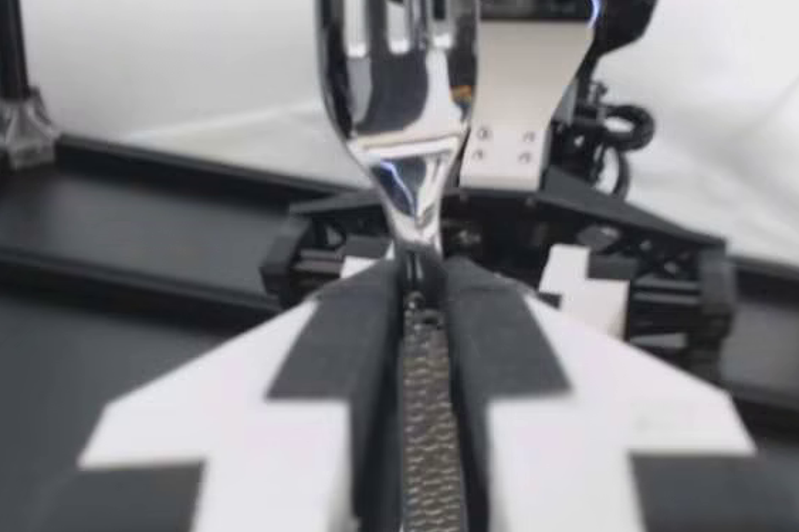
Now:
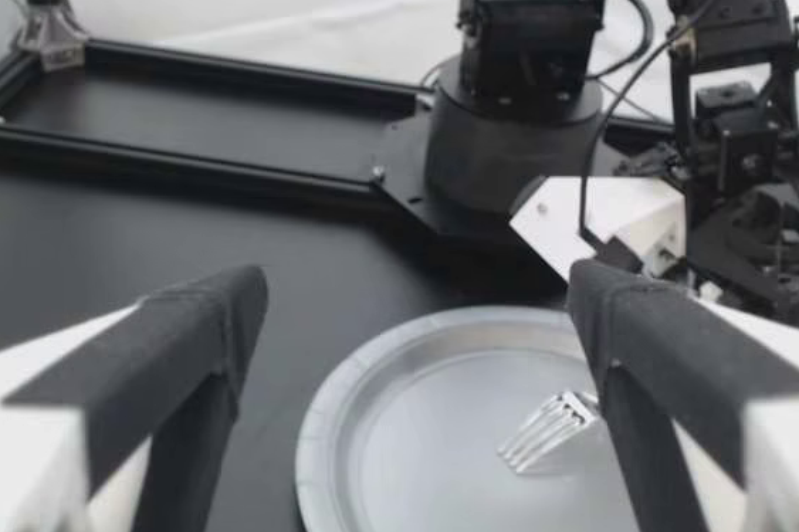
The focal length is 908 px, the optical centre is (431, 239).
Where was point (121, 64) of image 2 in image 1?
[92, 162]
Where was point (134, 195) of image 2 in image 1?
[94, 320]
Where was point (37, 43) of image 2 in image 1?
[5, 140]
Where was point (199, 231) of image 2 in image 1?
[161, 367]
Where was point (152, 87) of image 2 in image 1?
[123, 189]
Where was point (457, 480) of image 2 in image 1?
out of view
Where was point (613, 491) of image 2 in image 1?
out of view
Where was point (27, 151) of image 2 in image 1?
out of view
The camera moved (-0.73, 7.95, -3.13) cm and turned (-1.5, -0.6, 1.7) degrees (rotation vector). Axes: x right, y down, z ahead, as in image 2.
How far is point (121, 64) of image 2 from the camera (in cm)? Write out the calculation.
In image 1: (92, 162)
Lens distortion: small
Corrected for the turn = (92, 162) rotated by (1.5, 0.6, -1.7) degrees = (100, 148)
Shift in y = 148 - 64 = 84 px
Pixels from centre = 148 - 239 = -91 px
Depth = (focal length × move down - pixels from centre × move ahead) / shift = (908 × 7.95 - (-91) × (-3.13)) / 84 = (7218.6 - 284.83) / 84 = 6933.77 / 84 = 82.5 cm
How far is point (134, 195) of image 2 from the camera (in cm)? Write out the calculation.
In image 1: (94, 320)
Lens distortion: small
Corrected for the turn = (94, 320) rotated by (1.5, 0.6, -1.7) degrees = (108, 306)
Shift in y = 306 - 195 = 111 px
Pixels from centre = 306 - 239 = 67 px
Depth = (focal length × move down - pixels from centre × move ahead) / shift = (908 × 7.95 - 67 × (-3.13)) / 111 = (7218.6 - (-209.71)) / 111 = 7428.31 / 111 = 66.9 cm
